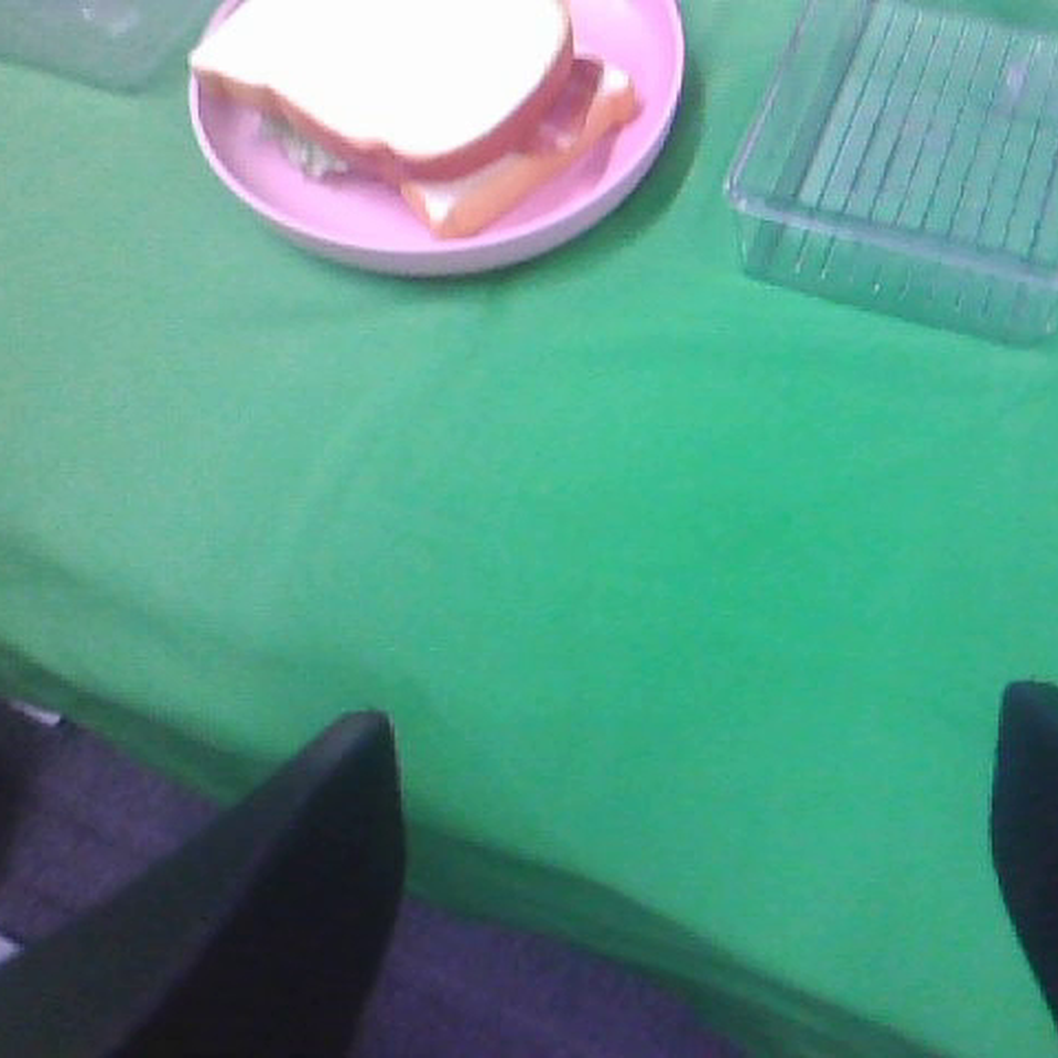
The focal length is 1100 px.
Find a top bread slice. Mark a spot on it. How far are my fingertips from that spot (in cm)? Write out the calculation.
Where the fingertips would meet: at (678, 774), depth ≈ 12.0 cm
Top bread slice: at (419, 89), depth ≈ 45.0 cm
Forward = object depth − fingertip depth = 45.0 − 12.0 = 33.0 cm
Right of the fingertips ≈ -10.5 cm
Down from the fingertips ≈ -19.3 cm
Straight-line distance = √(forward² + right² + down²) = √(33.0² + (-10.5)² + (-19.3)²) = 39.6 cm
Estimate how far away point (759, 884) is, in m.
0.329
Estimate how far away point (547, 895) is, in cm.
35.6
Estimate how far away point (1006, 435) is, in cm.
40.3
